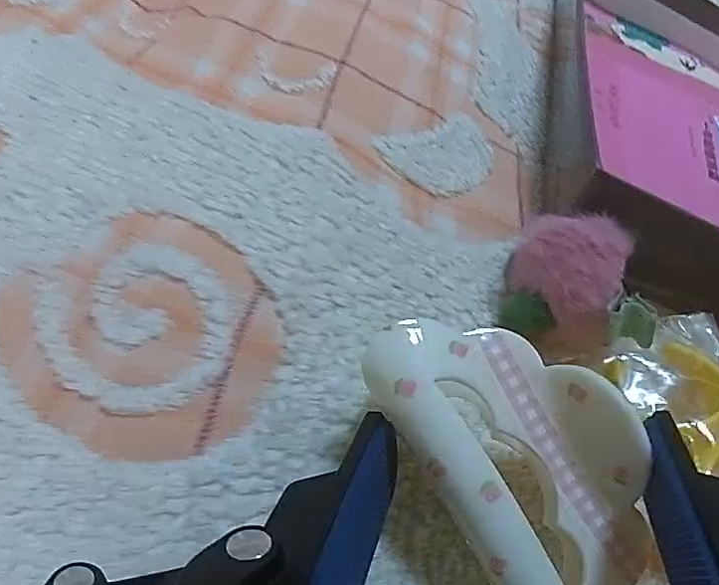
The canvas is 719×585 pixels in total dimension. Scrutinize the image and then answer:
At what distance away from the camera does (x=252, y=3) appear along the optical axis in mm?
227

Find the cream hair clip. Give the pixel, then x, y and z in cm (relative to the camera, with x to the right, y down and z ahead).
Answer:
(515, 494), at (2.6, 3.6, 10.1)

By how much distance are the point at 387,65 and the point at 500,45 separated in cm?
6.9

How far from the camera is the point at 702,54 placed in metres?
0.319

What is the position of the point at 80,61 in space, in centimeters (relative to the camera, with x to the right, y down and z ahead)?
(-10.2, -7.7, 18.8)

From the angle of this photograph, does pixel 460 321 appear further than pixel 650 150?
No

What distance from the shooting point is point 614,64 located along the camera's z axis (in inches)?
10.94

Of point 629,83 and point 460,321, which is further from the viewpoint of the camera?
point 629,83

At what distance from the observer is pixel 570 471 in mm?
102

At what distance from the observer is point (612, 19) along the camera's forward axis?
1.028ft

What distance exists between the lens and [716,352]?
15.8cm

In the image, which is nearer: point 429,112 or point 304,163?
point 304,163

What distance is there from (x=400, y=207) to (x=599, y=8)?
23.3cm

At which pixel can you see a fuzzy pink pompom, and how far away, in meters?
[575, 271], 0.150 meters

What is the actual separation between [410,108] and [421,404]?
137 mm

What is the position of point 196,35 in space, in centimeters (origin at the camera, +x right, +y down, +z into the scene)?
(-6.5, -9.3, 21.0)

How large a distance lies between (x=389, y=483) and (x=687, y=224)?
0.385ft

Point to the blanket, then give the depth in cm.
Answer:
(18, 206), 15.0 cm

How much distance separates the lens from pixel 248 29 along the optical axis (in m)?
0.218

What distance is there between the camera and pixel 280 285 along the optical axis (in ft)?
0.507
